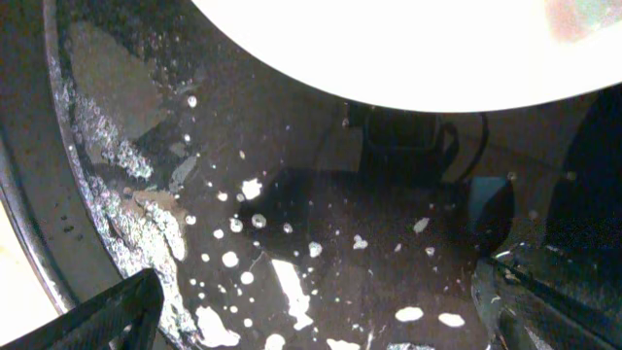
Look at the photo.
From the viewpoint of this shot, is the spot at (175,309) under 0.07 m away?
no
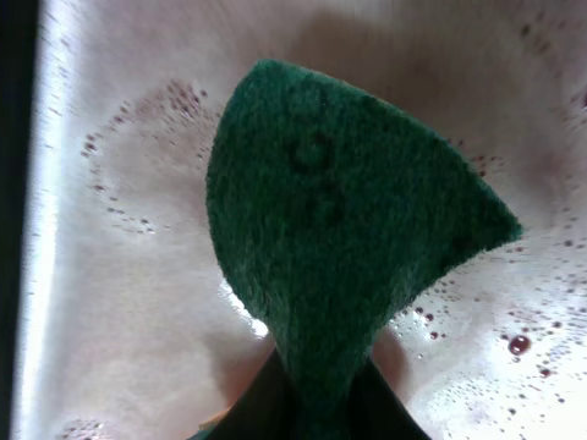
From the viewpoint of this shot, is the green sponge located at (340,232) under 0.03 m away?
no
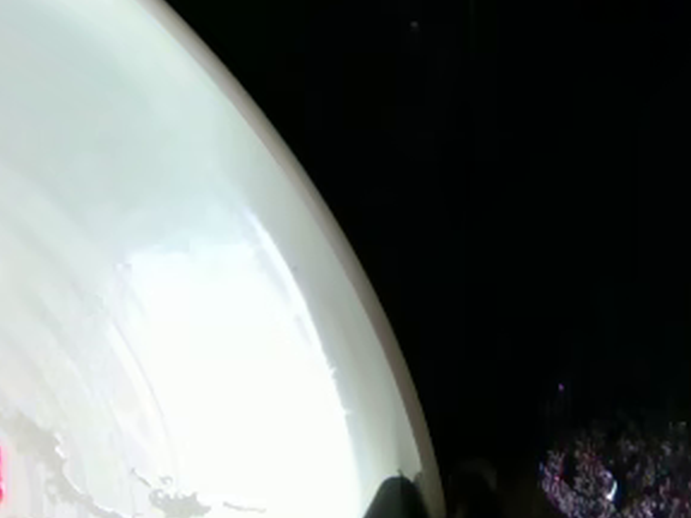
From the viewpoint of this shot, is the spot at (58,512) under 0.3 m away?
yes
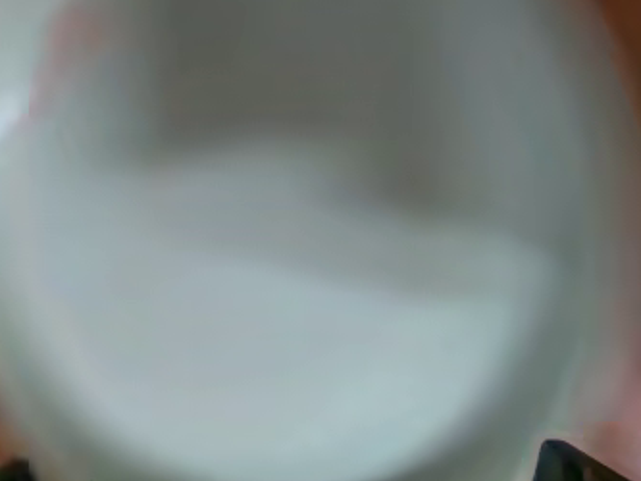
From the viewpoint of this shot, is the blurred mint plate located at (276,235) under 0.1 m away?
no
